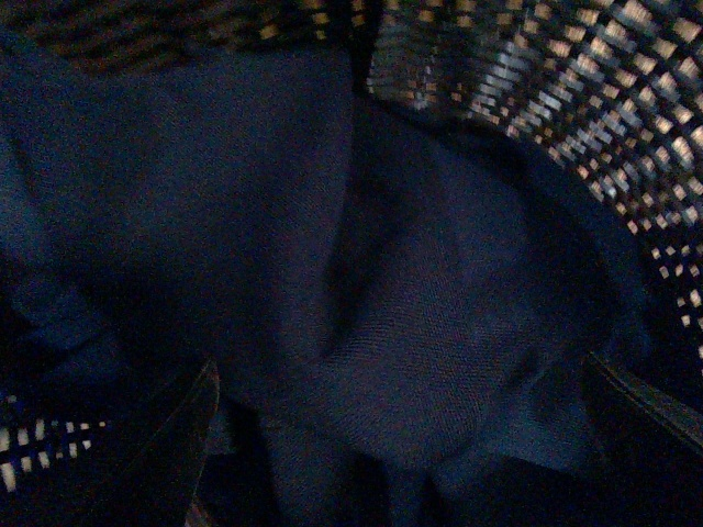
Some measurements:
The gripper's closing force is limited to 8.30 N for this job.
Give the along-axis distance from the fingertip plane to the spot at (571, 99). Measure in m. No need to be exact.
0.15

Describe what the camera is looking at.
The view is dim and grainy, looking closely at a crumpled piece of dark blue fabric. Around it is a woven or perforated surface with light showing through many small gaps, and dark gripper fingers reach in from the lower corners.

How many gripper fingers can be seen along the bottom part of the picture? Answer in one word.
Two

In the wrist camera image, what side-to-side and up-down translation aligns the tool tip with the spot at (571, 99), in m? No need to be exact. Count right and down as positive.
[0.10, -0.04]

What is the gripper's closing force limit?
8.30 N

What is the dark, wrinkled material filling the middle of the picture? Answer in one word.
Fabric

